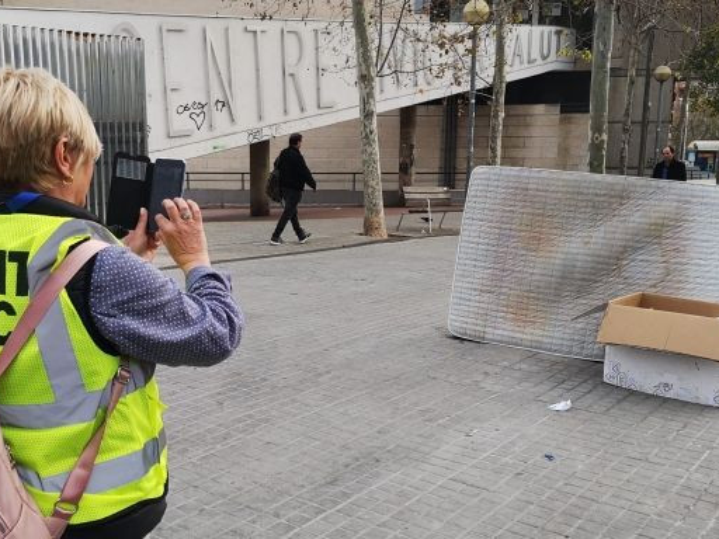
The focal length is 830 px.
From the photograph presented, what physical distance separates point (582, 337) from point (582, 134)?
24336 millimetres

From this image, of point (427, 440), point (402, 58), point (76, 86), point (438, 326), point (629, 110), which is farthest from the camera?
point (629, 110)

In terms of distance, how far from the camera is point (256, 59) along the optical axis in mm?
17634

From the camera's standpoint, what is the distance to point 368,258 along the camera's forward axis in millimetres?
12341

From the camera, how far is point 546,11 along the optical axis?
1057 inches

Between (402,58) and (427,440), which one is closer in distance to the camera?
(427,440)

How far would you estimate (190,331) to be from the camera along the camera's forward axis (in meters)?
1.68

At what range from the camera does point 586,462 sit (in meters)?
4.43

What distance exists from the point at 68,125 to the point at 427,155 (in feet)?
93.3

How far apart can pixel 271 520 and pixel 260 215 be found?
1813 cm

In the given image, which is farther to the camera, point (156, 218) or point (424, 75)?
point (424, 75)

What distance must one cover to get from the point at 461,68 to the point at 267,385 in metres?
17.2

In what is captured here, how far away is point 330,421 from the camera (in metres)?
4.91

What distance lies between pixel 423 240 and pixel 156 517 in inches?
535

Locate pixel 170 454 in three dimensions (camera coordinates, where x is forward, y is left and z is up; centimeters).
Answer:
(429, 99, -97)

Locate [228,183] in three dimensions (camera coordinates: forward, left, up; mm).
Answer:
(28923, 4620, 3039)

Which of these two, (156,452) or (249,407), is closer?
(156,452)

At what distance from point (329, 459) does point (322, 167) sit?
25149 millimetres

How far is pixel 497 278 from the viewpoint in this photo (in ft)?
22.1

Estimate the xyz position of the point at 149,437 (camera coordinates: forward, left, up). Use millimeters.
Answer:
(1762, 453, -362)

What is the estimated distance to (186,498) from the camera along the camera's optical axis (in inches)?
148

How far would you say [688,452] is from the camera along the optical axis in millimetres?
4614

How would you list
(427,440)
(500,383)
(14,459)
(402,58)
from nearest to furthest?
(14,459) → (427,440) → (500,383) → (402,58)
